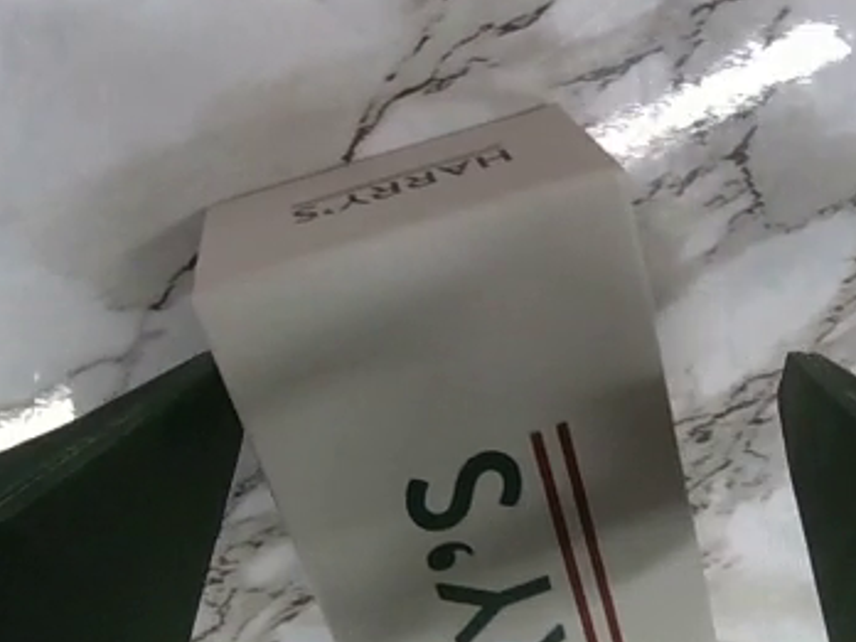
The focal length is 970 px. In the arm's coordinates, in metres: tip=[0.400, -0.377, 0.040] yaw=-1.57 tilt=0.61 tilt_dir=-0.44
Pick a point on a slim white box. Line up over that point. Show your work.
Slim white box: at (429, 321)
Where the gripper would land: (511, 374)
Offset right in the image ≈ -0.015 m
Offset up in the image ≈ 0.017 m
Image right, in the arm's axes = (cos(yaw), sin(yaw)) = (cos(-1.57), sin(-1.57)) = (0.001, -1.000)
Image up, in the arm's axes = (-sin(yaw), cos(yaw)) = (1.000, 0.001)
Move = offset right * image right + offset up * image up = -0.015 * (0.001, -1.000) + 0.017 * (1.000, 0.001) = (0.017, 0.015) m
New position = tip + move = (0.400, -0.377) + (0.017, 0.015) = (0.417, -0.362) m
Length of the move = sqrt(0.017^2 + 0.015^2) = 0.023 m
Already lined up (within 0.02 m)? 0.023 >= 0.02, so no
